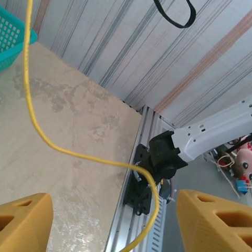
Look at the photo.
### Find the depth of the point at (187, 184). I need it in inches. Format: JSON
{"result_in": 25.4}

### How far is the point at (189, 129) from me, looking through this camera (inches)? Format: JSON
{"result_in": 17.3}

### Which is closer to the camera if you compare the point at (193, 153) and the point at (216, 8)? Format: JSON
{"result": "point at (193, 153)"}

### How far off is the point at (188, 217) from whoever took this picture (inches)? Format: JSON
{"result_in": 3.2}

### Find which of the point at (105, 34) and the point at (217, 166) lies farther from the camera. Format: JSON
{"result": "point at (217, 166)"}

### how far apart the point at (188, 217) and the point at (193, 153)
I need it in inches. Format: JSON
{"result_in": 14.5}

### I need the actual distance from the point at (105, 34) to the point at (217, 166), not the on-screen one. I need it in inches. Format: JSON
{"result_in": 24.9}

